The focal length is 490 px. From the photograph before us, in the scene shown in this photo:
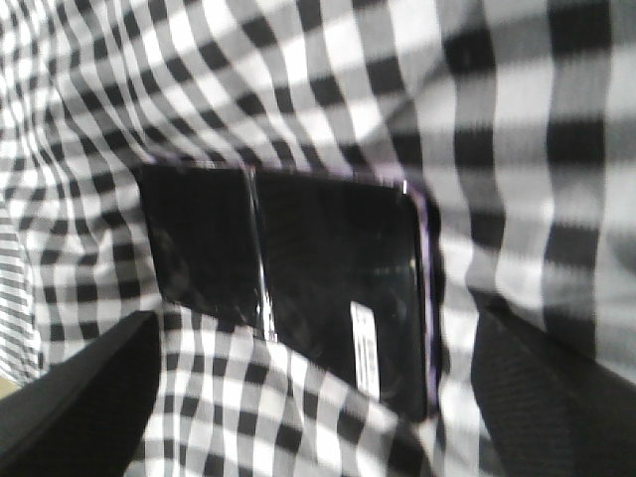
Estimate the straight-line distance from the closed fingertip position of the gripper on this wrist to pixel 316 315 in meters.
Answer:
0.056

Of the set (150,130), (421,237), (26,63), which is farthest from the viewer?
(26,63)

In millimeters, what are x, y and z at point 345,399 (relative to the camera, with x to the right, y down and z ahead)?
(10, 61, 174)

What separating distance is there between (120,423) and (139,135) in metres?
0.150

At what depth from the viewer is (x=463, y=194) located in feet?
0.386

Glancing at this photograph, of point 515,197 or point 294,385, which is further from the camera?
point 294,385

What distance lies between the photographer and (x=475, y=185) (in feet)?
0.376

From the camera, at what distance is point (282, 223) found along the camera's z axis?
0.584 feet

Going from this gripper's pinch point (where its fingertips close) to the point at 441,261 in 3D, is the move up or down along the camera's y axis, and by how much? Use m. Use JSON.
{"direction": "up", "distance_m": 0.020}

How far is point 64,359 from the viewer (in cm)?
25.7

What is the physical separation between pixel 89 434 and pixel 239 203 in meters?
0.118

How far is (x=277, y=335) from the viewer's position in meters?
0.201

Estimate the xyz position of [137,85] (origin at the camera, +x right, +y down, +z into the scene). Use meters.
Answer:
(-0.070, -0.055, 0.194)

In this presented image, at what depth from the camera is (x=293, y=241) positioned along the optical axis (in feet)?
0.578

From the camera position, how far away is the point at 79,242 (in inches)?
10.37

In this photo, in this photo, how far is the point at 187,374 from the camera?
0.243 meters

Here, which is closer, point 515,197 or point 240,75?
point 515,197

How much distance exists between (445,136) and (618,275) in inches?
1.80

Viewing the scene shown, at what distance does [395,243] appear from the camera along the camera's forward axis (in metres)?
0.140

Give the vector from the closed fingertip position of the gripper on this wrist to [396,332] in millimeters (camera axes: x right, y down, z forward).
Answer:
(23, 2, 28)

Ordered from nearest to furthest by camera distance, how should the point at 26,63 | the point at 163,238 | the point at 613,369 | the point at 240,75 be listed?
the point at 613,369
the point at 240,75
the point at 163,238
the point at 26,63

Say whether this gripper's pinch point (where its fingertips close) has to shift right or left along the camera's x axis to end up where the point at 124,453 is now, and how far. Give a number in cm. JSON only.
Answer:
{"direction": "left", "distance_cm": 3.9}

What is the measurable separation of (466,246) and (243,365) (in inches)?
5.16

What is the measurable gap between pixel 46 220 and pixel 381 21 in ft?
0.762

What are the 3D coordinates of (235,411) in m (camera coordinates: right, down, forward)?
(-0.035, 0.080, 0.213)

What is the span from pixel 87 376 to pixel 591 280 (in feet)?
0.319

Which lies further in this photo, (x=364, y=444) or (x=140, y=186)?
(x=140, y=186)
